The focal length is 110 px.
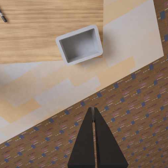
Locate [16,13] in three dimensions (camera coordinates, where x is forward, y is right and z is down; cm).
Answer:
(26.9, -16.6, -17.5)

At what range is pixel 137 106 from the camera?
1.217 m

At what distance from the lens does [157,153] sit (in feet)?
5.324

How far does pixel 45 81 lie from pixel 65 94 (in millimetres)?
79

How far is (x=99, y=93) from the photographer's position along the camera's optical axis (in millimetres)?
1099

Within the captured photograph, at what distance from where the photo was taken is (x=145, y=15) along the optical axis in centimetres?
29.9

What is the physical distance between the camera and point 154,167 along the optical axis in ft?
5.801

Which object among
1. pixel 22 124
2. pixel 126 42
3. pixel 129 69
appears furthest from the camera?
pixel 22 124

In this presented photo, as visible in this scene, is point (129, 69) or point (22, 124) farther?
point (22, 124)

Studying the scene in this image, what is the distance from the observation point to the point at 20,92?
348 millimetres

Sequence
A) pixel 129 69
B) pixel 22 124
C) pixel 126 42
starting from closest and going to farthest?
pixel 126 42, pixel 129 69, pixel 22 124

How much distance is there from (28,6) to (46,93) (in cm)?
24.0

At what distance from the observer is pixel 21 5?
0.865 feet

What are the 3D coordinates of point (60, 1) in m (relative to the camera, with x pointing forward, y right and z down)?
(0.269, -0.057, -0.205)

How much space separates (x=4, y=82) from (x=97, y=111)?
0.320m

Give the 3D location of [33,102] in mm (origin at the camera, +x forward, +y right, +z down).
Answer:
(366, -172, 62)

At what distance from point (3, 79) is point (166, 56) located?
50.76 inches

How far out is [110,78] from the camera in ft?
1.191

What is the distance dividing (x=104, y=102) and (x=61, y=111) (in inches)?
18.60

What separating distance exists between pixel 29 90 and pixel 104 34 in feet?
0.954

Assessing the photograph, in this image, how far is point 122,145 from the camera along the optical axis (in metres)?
1.455

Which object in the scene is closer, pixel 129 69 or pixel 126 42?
pixel 126 42
